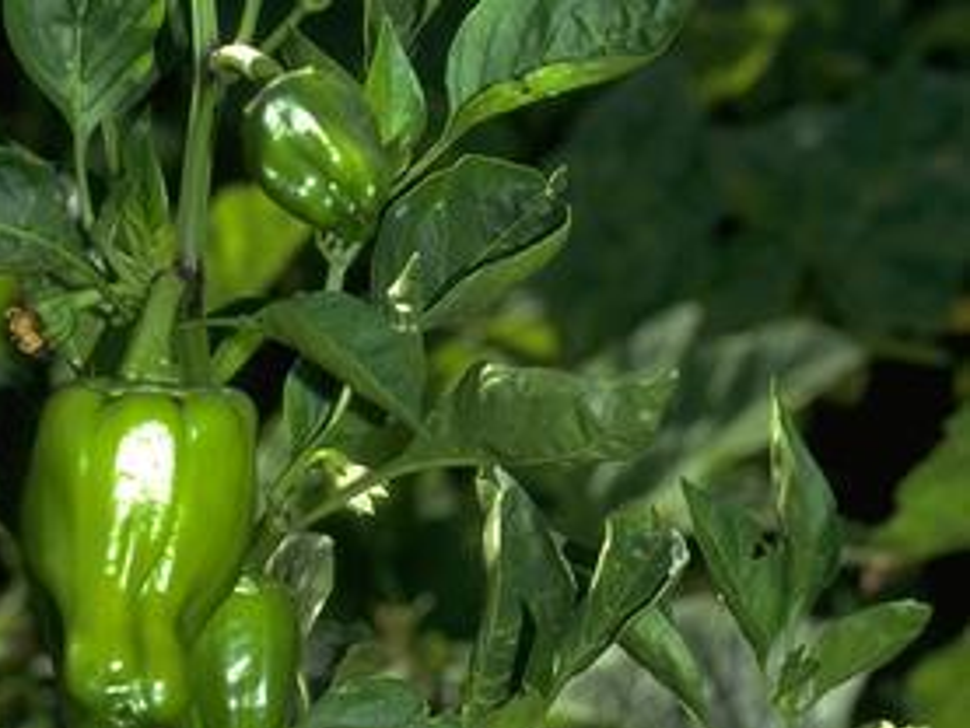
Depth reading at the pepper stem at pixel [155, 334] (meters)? Approximately 1.25 m
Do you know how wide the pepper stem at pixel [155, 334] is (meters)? Approximately 0.01 m
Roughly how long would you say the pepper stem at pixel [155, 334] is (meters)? Approximately 0.03 m
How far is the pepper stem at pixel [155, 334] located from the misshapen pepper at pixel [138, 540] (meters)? Approximately 0.05 m
